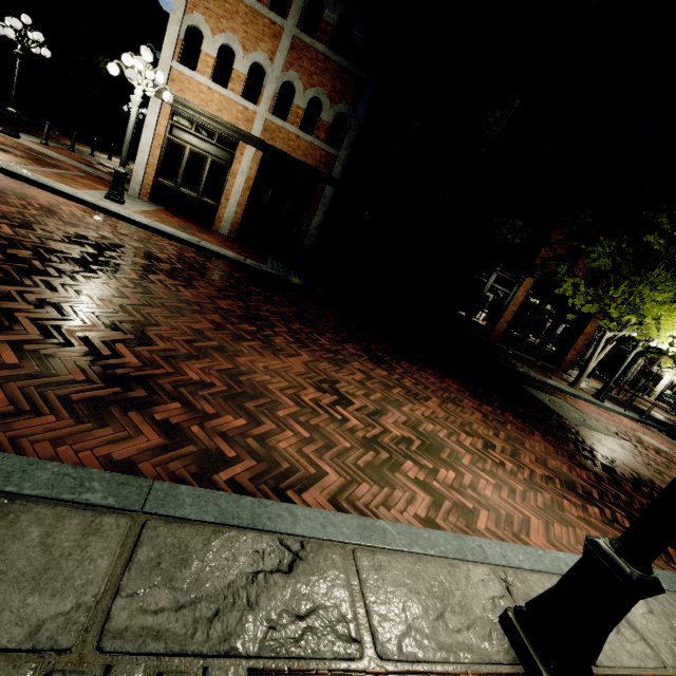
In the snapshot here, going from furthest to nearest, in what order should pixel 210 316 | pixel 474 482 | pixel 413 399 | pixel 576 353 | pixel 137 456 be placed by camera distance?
pixel 576 353 > pixel 413 399 > pixel 210 316 > pixel 474 482 > pixel 137 456

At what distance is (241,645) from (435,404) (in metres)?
4.82

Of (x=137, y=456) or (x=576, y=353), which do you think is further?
(x=576, y=353)

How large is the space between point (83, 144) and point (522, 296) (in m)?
29.3

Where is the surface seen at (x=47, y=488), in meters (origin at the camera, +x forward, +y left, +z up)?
(1.74, 1.50, -0.78)

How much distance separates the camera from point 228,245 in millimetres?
10570

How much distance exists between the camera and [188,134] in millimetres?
11258

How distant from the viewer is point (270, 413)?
3.48 meters

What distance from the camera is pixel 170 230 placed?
28.8 feet

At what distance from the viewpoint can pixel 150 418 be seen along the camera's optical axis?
2.71 m

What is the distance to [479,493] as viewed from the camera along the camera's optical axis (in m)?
3.78

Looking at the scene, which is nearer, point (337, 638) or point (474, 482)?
point (337, 638)

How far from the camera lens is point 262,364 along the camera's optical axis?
4387 millimetres

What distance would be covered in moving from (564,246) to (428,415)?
15.4 meters

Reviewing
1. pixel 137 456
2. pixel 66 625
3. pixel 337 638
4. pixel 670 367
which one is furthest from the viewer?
pixel 670 367

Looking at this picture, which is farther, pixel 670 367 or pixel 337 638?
pixel 670 367

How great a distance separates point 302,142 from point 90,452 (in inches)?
482

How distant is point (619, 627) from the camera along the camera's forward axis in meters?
2.59

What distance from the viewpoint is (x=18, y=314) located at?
3.20 metres

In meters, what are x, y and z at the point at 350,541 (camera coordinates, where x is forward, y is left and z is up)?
(2.25, -0.08, -1.35)

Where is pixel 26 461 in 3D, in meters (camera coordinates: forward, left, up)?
(1.83, 1.68, -0.66)

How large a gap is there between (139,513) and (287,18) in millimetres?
13725

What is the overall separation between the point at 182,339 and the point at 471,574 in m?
3.71
